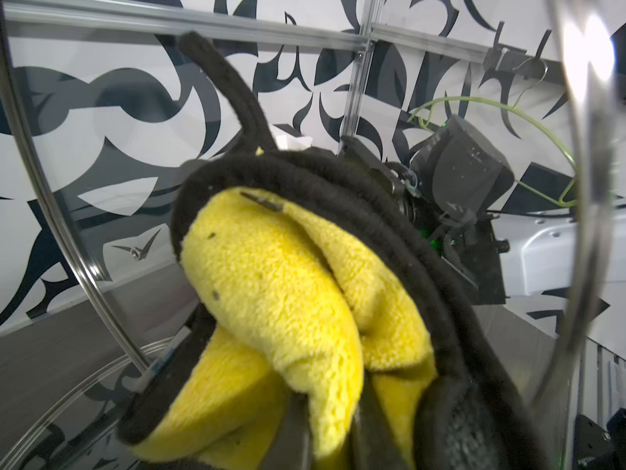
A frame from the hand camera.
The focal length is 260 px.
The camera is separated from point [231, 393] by 8.4 centimeters.
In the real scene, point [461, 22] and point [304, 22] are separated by 33.4 centimeters, point to point.
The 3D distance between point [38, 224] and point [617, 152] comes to 96.5 centimeters.
